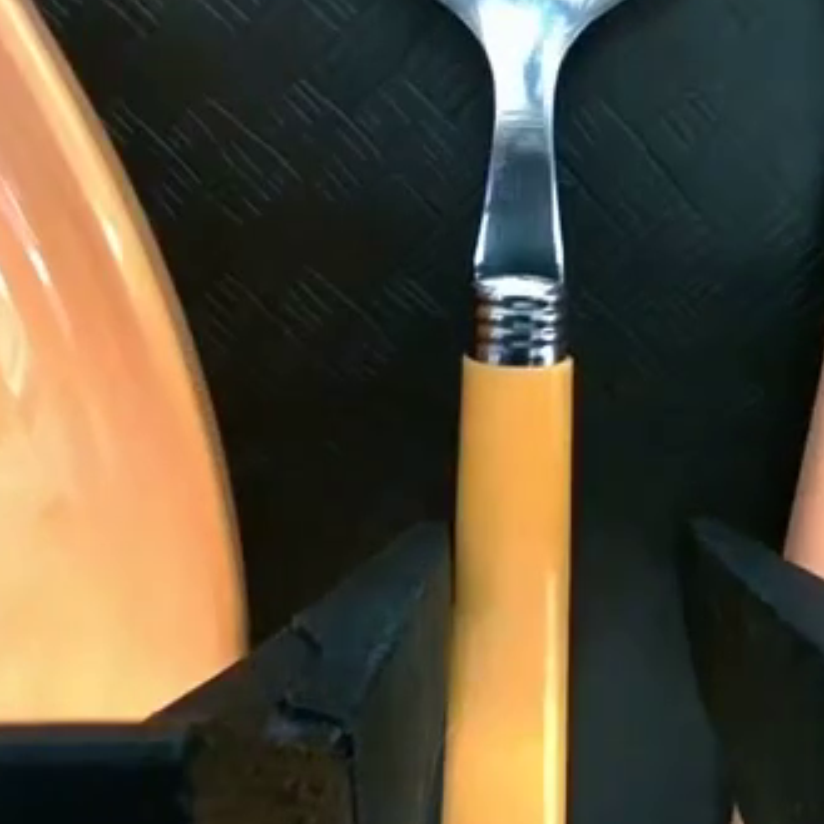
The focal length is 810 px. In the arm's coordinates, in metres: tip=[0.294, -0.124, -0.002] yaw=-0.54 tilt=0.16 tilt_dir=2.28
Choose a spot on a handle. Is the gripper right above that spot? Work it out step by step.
Handle: pixel (514, 589)
Spot straight below the gripper: (578, 548)
Error right in the picture ≈ -0.007 m
Error up in the picture ≈ -0.003 m
Picture right, in the arm's axes = (cos(yaw), sin(yaw)) = (cos(-0.54), sin(-0.54)) = (0.858, -0.514)
Picture up, in the arm's axes = (-sin(yaw), cos(yaw)) = (0.514, 0.858)
Move = error right × picture right + error up × picture up = -0.007 × (0.858, -0.514) + (-0.003) × (0.514, 0.858) = (-0.008, 0.001) m
New position = tip + move = (0.294, -0.124) + (-0.008, 0.001) = (0.286, -0.123) m
Length of the move = √((-0.008)² + 0.001²) = 0.008 m
Lined up (within 0.02 m)? 0.008 < 0.02, so yes
